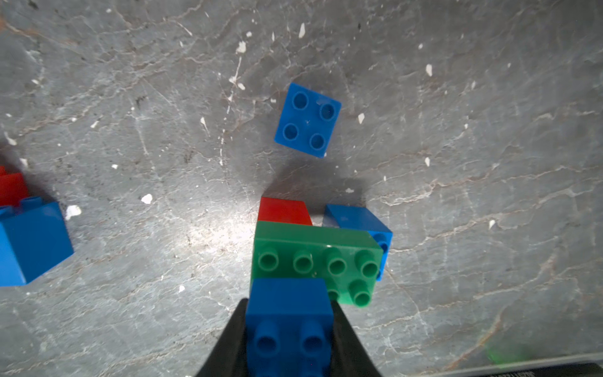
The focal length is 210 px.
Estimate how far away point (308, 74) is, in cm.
13.3
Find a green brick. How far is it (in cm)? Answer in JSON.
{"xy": [336, 254], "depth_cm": 9.9}
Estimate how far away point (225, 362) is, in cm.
6.3
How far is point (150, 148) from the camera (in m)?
0.139
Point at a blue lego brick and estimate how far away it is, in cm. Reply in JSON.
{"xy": [311, 112], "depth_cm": 12.1}
